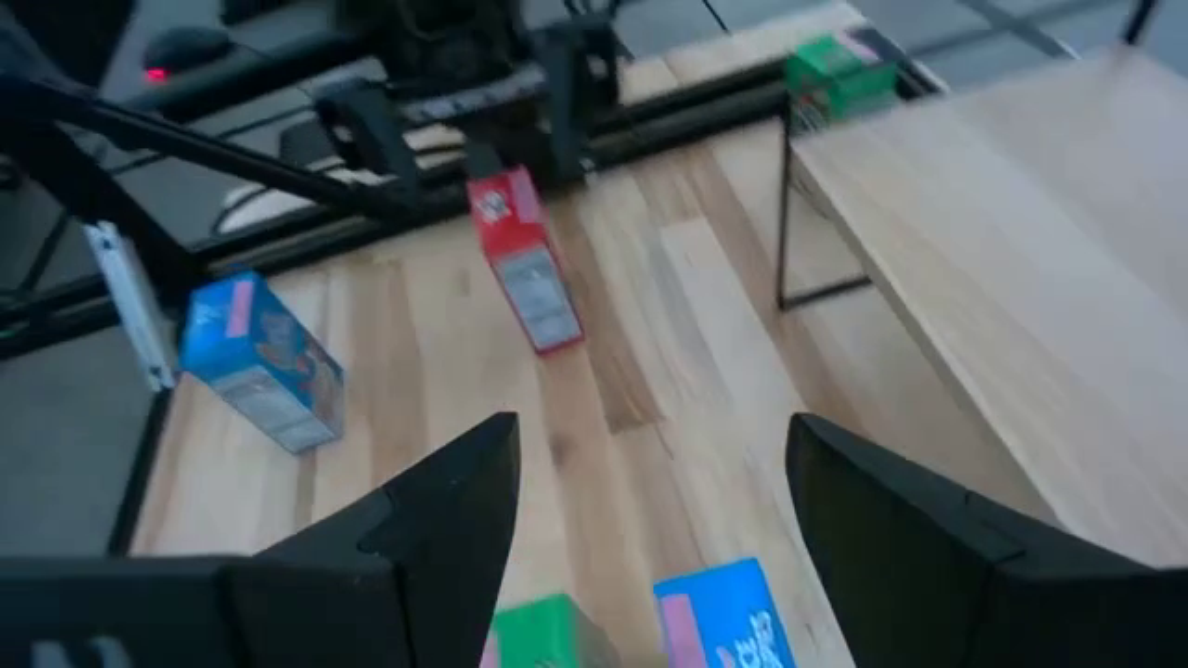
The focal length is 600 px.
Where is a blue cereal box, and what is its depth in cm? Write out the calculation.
Position in the image: (253, 353)
Edges: (195, 292), (325, 440)
Size in the image = √((325 − 195)² + (440 − 292)²) = 197 px
Real size ≈ 13.6 cm
Distance from the camera = focal length × real size ÷ size in the image = 600 × 13.6 ÷ 197 = 41.4 cm
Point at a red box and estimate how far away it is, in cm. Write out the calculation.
Position in the image: (505, 203)
Edges: (494, 176), (552, 349)
Size in the image = √((552 − 494)² + (349 − 176)²) = 182 px
Real size ≈ 13.4 cm
Distance from the camera = focal length × real size ÷ size in the image = 600 × 13.4 ÷ 182 = 44.2 cm
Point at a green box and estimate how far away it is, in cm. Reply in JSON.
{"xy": [546, 637], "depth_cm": 23.1}
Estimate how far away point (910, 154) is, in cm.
31.5
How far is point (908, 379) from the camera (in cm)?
39.9
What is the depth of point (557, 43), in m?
0.35
